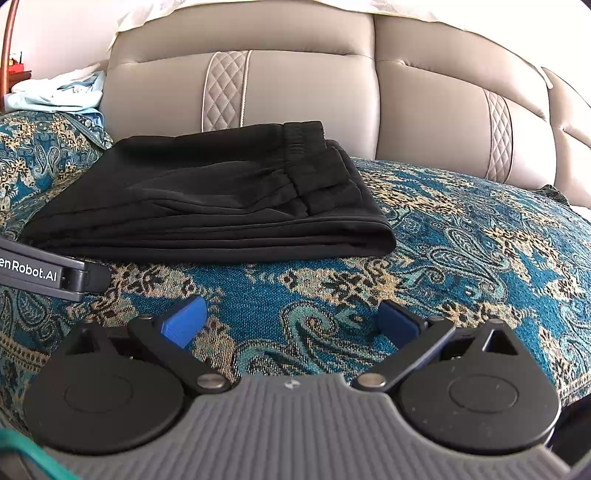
camera range to the surface at (284, 304): 6 inches
camera range to the surface at (400, 171): 15 inches
camera range to the surface at (279, 178): 8 inches
